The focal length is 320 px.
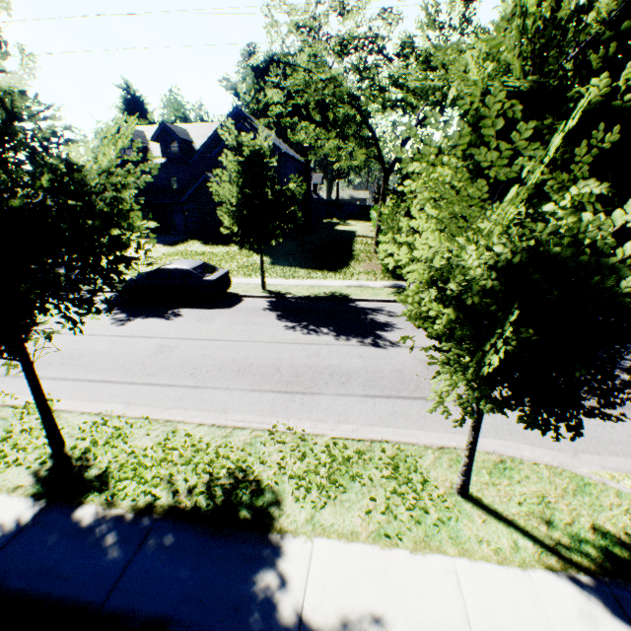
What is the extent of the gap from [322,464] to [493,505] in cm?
258

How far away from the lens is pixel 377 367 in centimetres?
862

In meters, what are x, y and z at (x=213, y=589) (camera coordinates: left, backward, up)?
(1.18, -3.66, -3.17)

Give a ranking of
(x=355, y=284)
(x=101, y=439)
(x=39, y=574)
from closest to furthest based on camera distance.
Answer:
(x=39, y=574), (x=101, y=439), (x=355, y=284)

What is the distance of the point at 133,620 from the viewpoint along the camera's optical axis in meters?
3.39

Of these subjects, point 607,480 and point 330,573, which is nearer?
point 330,573

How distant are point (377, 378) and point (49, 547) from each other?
6.59 metres

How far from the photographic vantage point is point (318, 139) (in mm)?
75438

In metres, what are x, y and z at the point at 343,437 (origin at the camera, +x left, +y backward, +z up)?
(-0.53, -5.96, -2.30)

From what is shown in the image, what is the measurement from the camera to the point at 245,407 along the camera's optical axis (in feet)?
23.1

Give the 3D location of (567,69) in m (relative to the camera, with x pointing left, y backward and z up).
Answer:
(-2.23, -2.80, 2.18)

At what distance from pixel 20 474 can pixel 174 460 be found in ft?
8.07

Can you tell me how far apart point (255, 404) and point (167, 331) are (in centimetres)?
576

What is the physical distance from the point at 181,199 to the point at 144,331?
2257cm

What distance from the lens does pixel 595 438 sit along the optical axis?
597 centimetres

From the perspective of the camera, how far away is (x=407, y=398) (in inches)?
286

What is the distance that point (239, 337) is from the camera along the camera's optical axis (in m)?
10.6

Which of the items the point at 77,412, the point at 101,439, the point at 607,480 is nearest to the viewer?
the point at 607,480

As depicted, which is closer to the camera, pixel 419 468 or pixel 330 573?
pixel 330 573

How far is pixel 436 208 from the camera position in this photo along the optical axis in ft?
7.90

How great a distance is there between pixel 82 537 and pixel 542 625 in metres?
5.60

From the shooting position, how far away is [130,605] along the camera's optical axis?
3.51m

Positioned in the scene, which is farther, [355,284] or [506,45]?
[355,284]
